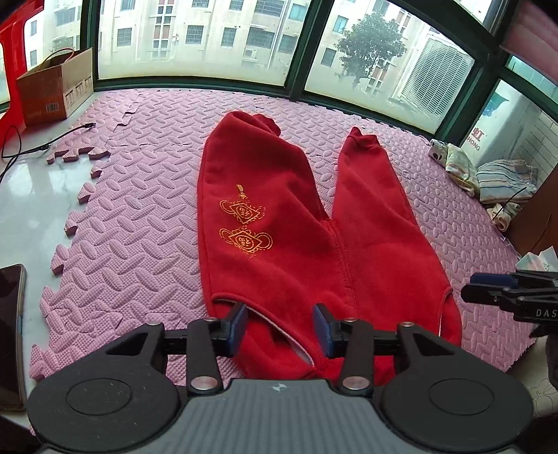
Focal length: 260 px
What is the distance between the camera and the point at <319, 44>? (in centimeters) Roughly is fine. Answer in a sentence. Answer: The distance from the camera to the point at <319, 44> is 55 cm.
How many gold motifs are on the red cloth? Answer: There are two large gold motifs on the red cloth.
How far back from the lens is the point at <355, 311>? (in centimeters) Roughly is fine. Answer in a sentence. Answer: The picture puts the point at <355, 311> at a depth of 24 cm.
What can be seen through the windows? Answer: Pale buildings with many windows and a green tree can be seen outside.
So how far away from us is the pink foam mat near <146, 224> in this picture? (in centimeters) Roughly is fine. Answer in a sentence. Answer: The pink foam mat near <146, 224> sits 27 cm from the camera.
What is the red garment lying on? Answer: The red garment is lying on a pink textured mat.
